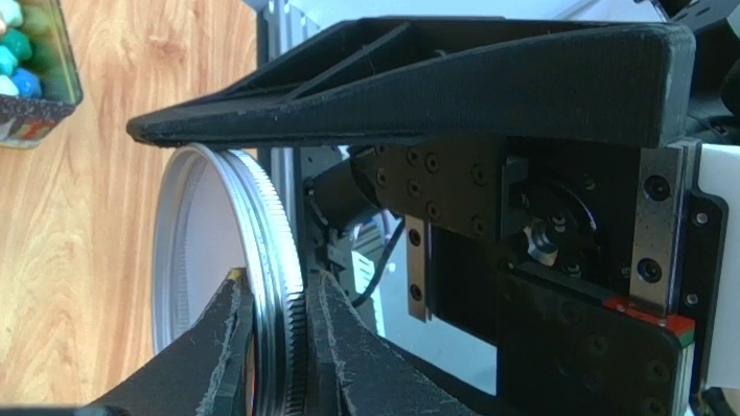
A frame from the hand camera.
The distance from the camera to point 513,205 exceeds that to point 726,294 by 3 centimeters.
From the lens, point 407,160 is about 21 centimeters away.
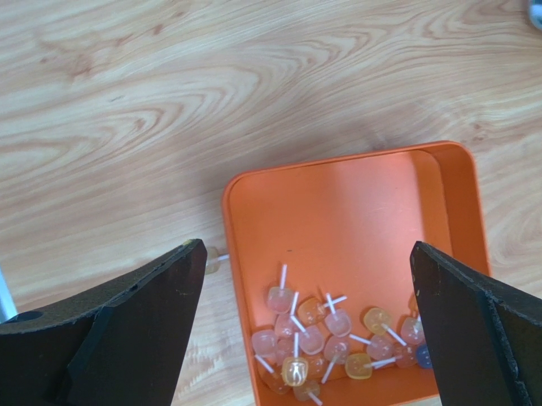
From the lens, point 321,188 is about 31 centimeters away.
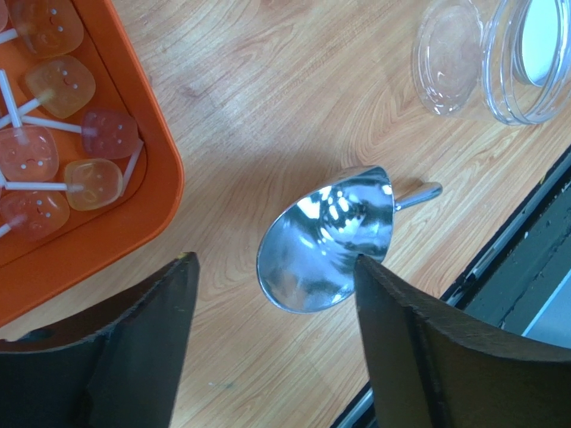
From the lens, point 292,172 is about 22 centimeters away.
